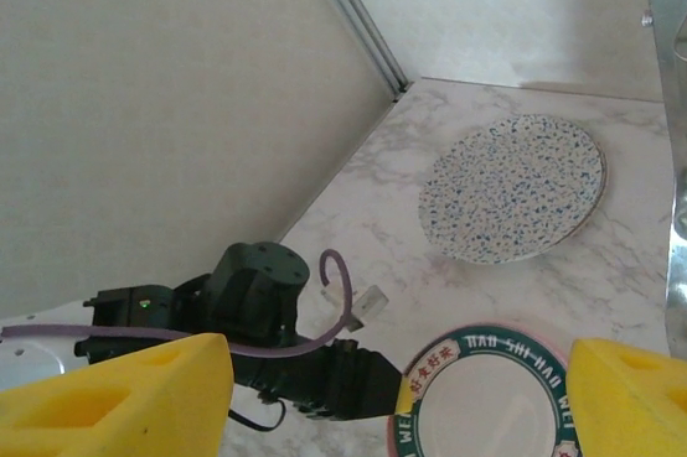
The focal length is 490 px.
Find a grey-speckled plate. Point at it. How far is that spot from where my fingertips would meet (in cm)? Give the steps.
Where the fingertips would meet: at (399, 360), depth ≈ 9.3 cm
Grey-speckled plate: at (511, 187), depth ≈ 65.7 cm
Ahead = object depth - fingertip depth = 65.7 - 9.3 = 56.4 cm
Right of the fingertips ≈ 15.4 cm
Down from the fingertips ≈ -1.6 cm
Straight-line distance = √(ahead² + right² + down²) = √(56.4² + 15.4² + (-1.6)²) = 58.5 cm
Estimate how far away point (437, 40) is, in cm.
85.6
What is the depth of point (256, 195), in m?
0.876
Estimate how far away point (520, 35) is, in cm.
71.7
